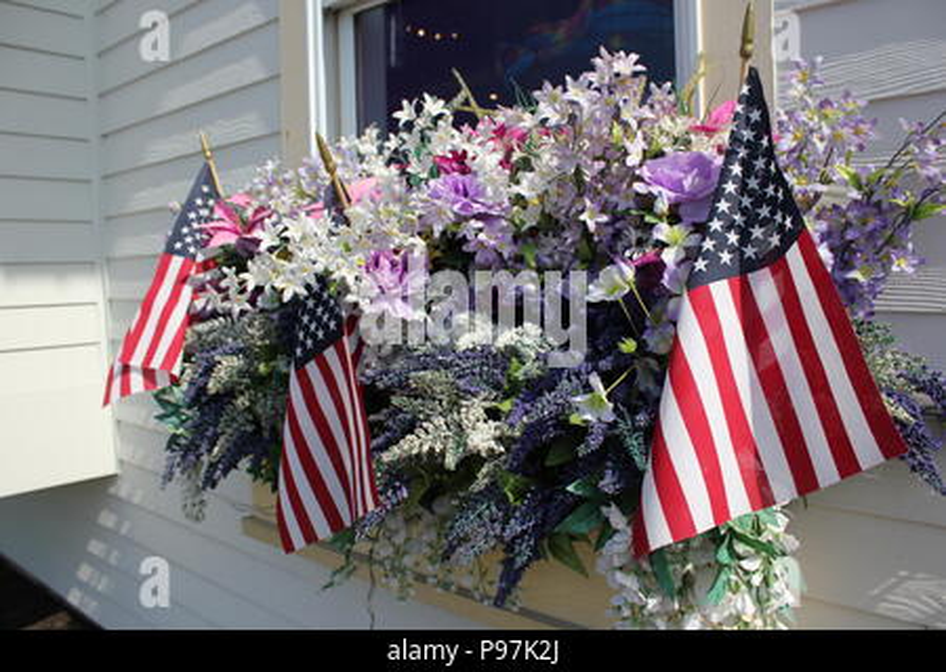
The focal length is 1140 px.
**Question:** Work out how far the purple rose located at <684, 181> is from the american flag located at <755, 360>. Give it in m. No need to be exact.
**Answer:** around 0.21 m

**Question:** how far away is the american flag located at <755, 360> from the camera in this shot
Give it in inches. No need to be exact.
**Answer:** around 42 in

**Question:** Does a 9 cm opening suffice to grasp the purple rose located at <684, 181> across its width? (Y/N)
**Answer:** Y

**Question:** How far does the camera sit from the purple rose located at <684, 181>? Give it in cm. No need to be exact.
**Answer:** around 115 cm

